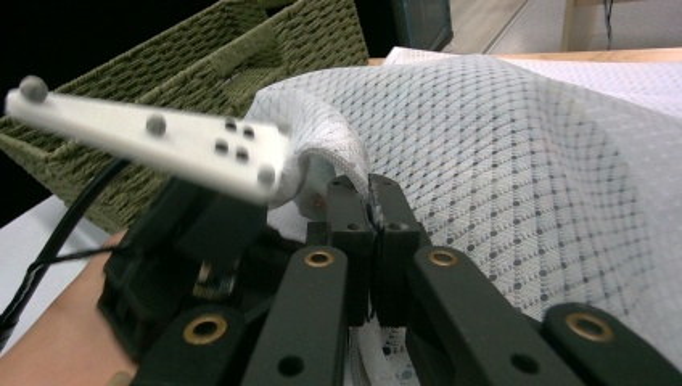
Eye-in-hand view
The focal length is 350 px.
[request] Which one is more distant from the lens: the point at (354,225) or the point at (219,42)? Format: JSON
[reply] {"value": "point at (219,42)"}
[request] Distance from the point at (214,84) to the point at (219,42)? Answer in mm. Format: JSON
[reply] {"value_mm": 307}
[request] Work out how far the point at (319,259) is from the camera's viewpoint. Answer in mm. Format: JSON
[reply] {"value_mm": 75}
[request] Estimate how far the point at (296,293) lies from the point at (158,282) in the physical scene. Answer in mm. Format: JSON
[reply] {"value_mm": 93}
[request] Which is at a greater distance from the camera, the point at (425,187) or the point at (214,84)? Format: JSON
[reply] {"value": "point at (214,84)"}
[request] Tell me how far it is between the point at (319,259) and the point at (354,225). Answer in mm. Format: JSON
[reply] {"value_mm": 14}
